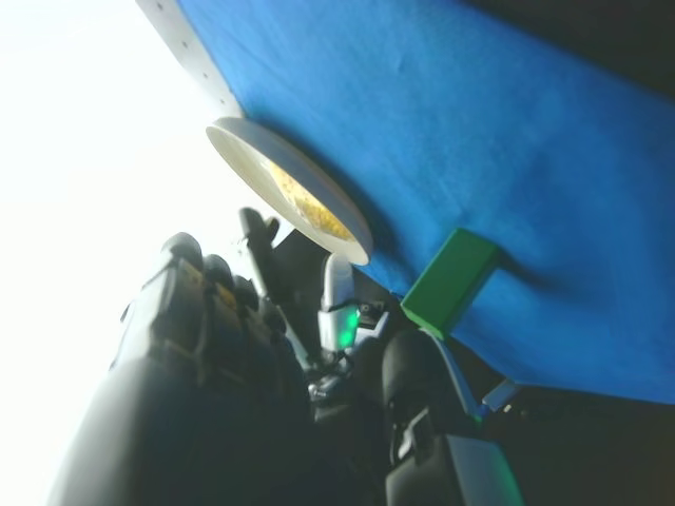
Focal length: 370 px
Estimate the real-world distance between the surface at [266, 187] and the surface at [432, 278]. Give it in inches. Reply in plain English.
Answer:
From the surface at [266, 187] to the surface at [432, 278] it is 9.8 inches.
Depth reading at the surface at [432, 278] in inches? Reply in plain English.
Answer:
The z-distance from the camera to the surface at [432, 278] is 6.8 inches.
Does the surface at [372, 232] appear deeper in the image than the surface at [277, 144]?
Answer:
Yes.
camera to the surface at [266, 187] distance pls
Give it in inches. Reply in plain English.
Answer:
The camera depth at the surface at [266, 187] is 14.5 inches.
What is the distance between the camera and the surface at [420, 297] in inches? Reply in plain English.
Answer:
By my estimate, the surface at [420, 297] is 6.8 inches from the camera.
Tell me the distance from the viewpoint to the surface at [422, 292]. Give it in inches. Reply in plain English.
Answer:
The distance between the camera and the surface at [422, 292] comes out to 6.8 inches.
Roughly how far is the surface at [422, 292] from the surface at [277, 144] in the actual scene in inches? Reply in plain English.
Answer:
The direct distance between the surface at [422, 292] and the surface at [277, 144] works out to 5.2 inches.
